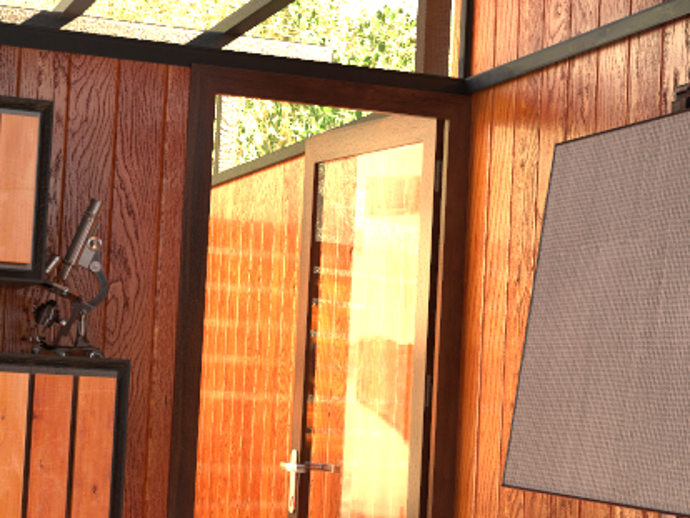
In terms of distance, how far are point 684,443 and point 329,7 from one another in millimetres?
2857

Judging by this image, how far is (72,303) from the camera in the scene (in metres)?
3.20

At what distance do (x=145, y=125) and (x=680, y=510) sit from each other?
2661 mm

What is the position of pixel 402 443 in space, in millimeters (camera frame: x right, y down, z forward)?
(148, 484, 3885)

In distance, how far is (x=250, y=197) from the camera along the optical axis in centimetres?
539

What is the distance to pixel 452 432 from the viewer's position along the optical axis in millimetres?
3752

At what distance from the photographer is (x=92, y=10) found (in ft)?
11.5

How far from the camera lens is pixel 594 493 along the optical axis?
107 centimetres

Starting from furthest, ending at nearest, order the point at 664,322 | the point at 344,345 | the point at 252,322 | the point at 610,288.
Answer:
1. the point at 252,322
2. the point at 344,345
3. the point at 610,288
4. the point at 664,322

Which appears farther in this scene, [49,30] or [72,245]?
[49,30]

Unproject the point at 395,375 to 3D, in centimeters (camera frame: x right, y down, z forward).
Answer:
(13, 31, 394)

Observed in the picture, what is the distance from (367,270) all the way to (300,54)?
697 millimetres

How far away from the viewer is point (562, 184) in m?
1.18

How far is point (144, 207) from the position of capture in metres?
3.49

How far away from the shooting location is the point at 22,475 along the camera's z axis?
3.02m

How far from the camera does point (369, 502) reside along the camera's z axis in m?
3.99

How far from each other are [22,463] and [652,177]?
2.20 meters

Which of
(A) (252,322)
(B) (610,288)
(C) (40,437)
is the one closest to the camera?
(B) (610,288)

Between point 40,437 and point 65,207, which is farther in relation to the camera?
point 65,207

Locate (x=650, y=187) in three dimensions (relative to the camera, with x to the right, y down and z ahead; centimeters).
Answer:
(21, -5, 107)

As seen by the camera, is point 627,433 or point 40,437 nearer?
point 627,433

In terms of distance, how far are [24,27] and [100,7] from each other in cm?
20

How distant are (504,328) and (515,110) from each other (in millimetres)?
525
